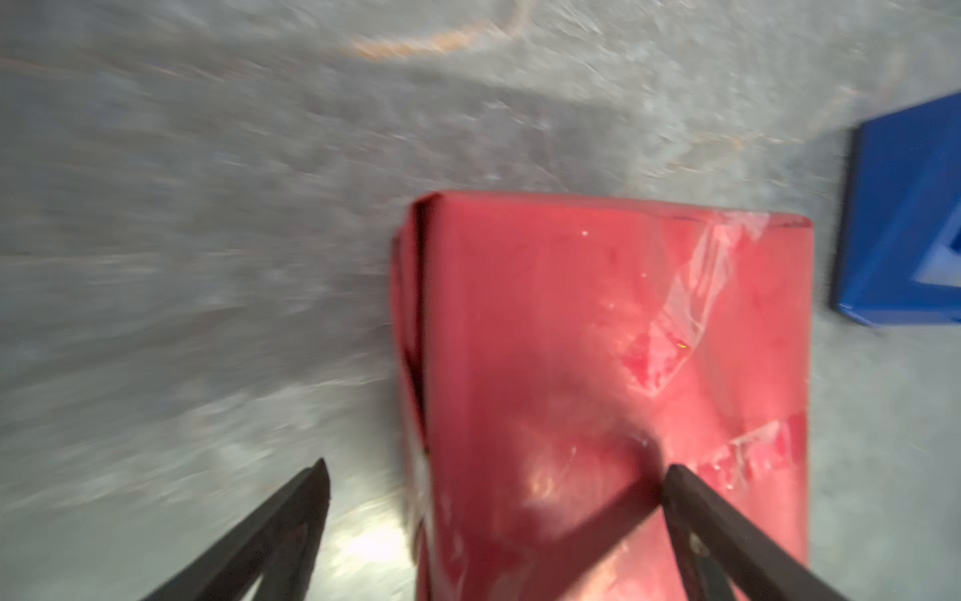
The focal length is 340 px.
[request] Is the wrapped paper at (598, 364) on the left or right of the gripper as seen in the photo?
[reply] right
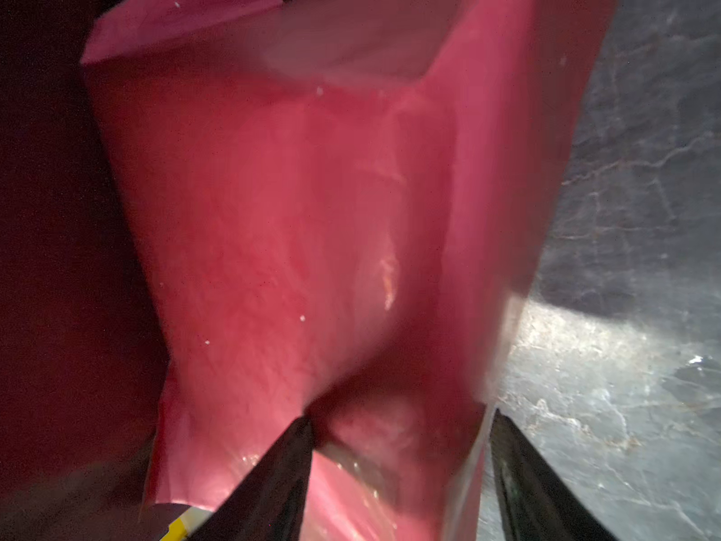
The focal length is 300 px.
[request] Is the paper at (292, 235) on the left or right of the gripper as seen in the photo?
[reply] left
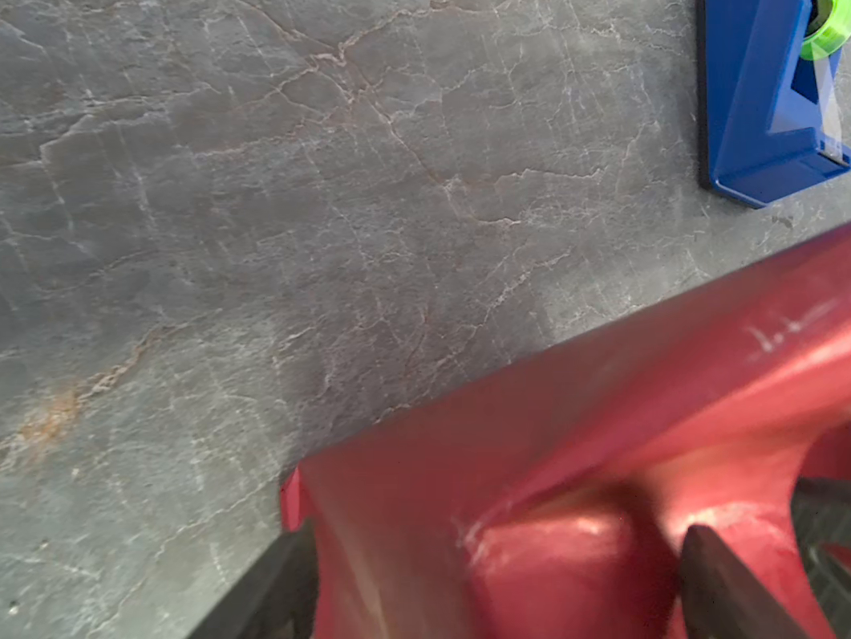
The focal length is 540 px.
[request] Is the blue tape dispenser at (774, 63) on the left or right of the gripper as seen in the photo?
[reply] right
